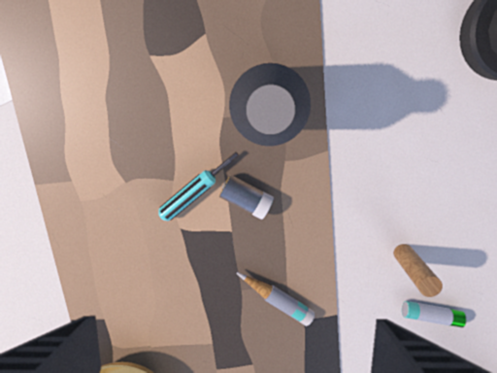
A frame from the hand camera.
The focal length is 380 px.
is the screwdriver @ [191, 191] on the gripper's right side
(yes/no)

no

Looking at this frame, how far are the fingertips from the battery @ [434, 314]?

approx. 15.2 inches

fingertips to the marker @ [281, 300], forward component along the gripper's axis only?

approx. 11.1 inches

Measure how far the battery @ [246, 196] is from the gripper's fingertips.

approx. 10.9 inches

Sideways, where's the marker @ [281, 300] compared to the fingertips?

1.4 inches right

Measured only along the gripper's pointing direction, how far away from the fingertips is the screwdriver @ [191, 191]?

approx. 11.2 inches

What's the horizontal offset of the bottle @ [270, 104] from the tool tip in this view?

0.6 inches right

